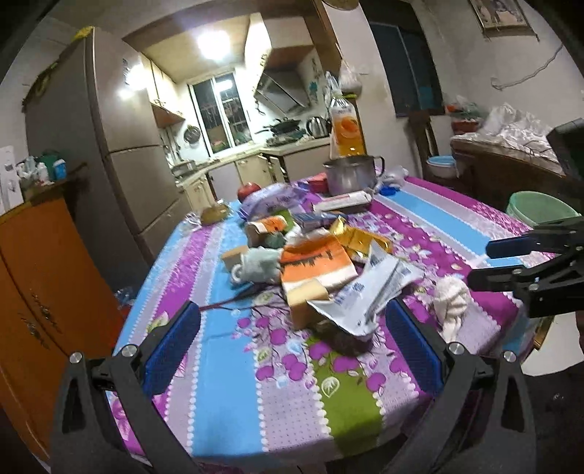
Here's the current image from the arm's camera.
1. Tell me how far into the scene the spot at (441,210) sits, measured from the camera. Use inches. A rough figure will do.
About 15 in.
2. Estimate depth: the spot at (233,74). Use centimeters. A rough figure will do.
About 284 cm.
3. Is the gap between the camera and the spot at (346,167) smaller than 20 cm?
no
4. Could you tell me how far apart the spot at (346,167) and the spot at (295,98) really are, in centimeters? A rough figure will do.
Roughly 206 cm.
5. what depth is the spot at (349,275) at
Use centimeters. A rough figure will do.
Maybe 28 cm.
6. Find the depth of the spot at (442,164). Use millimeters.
I'd say 1302 mm.
